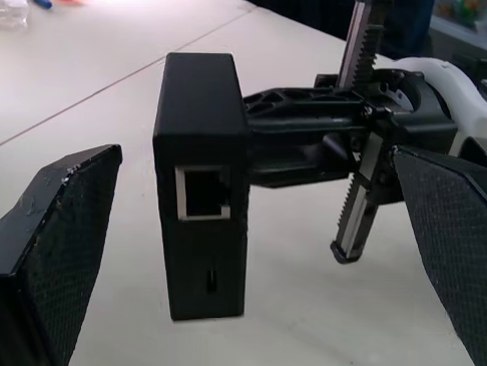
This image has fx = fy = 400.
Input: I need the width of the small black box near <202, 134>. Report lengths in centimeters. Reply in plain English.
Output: I'd put it at 2.2 cm.
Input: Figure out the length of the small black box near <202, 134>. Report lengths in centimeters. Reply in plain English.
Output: It measures roughly 8.4 cm.
